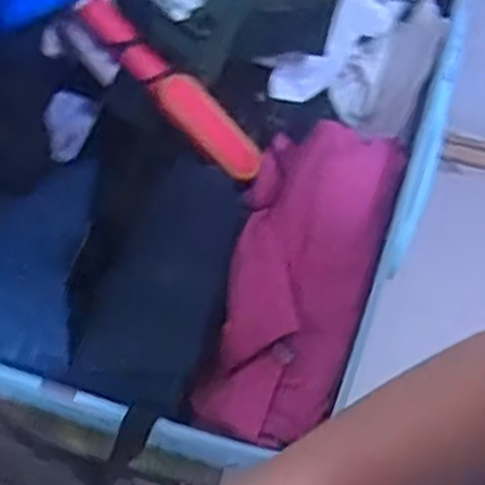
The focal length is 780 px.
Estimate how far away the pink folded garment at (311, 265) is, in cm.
68.1
